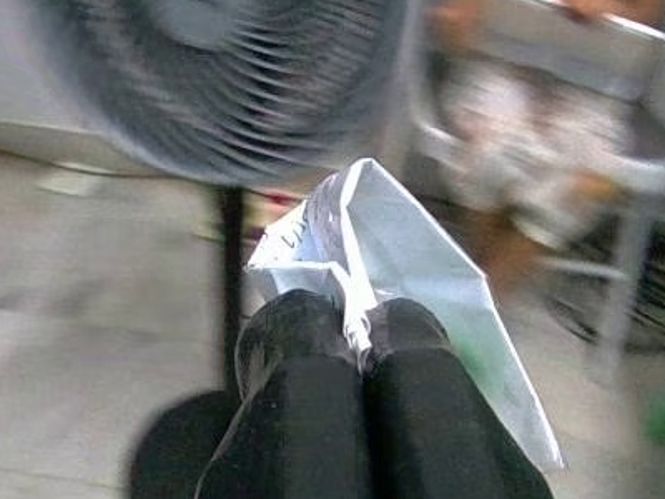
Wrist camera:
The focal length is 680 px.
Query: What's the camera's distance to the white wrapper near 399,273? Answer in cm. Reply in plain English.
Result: The camera sees the white wrapper near 399,273 at a depth of 11.4 centimetres.
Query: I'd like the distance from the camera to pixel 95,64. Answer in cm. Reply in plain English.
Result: The z-distance from the camera to pixel 95,64 is 45.7 centimetres.
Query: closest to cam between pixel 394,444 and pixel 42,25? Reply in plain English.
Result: For pixel 394,444 versus pixel 42,25, closer to the camera is pixel 394,444.
